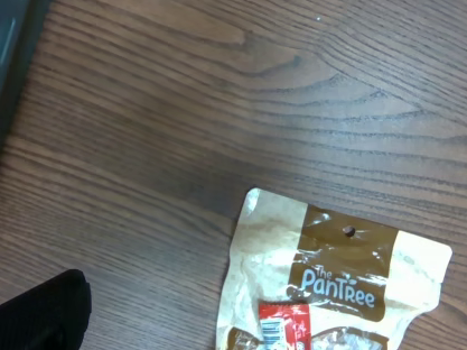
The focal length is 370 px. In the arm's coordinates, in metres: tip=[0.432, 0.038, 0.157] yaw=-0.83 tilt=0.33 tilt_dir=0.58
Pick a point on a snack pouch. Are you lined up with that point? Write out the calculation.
Snack pouch: at (326, 267)
Where the gripper would land: (262, 181)
Gap right in the image ~ 0.044 m
Gap up in the image ~ -0.057 m
Image right, in the arm's axes = (cos(yaw), sin(yaw)) = (cos(-0.83), sin(-0.83)) = (0.675, -0.738)
Image up, in the arm's axes = (-sin(yaw), cos(yaw)) = (0.738, 0.675)
Move = gap right * image right + gap up * image up = 0.044 * (0.675, -0.738) + (-0.057) * (0.738, 0.675) = (-0.012, -0.071) m
Target = tip + move = (0.432, 0.038) + (-0.012, -0.071) = (0.420, -0.033) m
Distance to move = sqrt((-0.012)**2 + (-0.071)**2) = 0.072 m
Lined up (within 0.02 m)? 0.072 >= 0.02, so no
